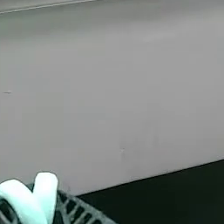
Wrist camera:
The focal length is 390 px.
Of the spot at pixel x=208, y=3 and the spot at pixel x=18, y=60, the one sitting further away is the spot at pixel x=208, y=3.
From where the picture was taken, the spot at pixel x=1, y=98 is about 0.334 m away.
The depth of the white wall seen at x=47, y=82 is 0.346 m.
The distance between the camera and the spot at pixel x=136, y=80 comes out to 0.389 m.
